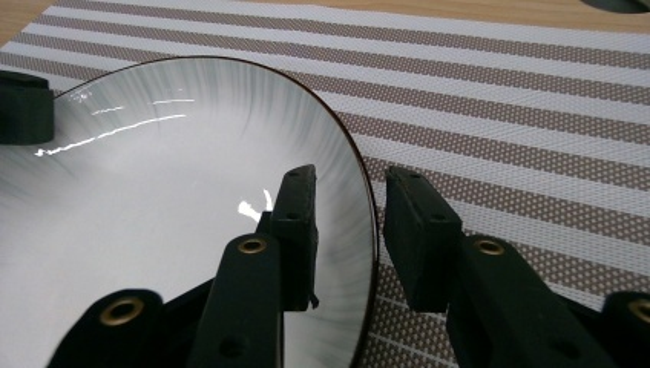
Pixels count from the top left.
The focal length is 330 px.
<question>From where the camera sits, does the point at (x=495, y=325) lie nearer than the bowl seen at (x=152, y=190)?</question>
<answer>yep</answer>
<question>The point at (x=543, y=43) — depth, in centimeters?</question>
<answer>17.0</answer>
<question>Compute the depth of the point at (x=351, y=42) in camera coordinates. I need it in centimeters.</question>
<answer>19.1</answer>
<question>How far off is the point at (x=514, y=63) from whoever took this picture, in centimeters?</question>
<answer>16.6</answer>
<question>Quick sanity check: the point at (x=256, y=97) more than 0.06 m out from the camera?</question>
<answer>yep</answer>
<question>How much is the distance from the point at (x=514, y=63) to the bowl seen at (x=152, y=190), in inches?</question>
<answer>7.4</answer>
